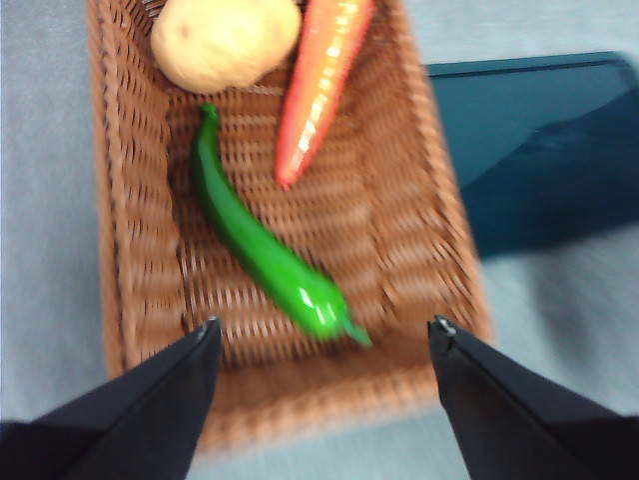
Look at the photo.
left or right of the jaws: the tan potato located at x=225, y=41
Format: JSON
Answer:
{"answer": "left"}
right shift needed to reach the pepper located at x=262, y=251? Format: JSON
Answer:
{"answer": false}
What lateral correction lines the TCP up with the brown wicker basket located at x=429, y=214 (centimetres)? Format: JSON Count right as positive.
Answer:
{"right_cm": 6.2}
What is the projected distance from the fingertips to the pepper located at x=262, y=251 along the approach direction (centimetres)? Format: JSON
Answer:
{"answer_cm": 13.5}
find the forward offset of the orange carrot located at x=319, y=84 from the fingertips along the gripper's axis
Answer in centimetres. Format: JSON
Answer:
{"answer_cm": 19.9}
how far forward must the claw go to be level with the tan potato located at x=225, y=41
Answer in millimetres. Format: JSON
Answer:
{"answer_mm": 185}
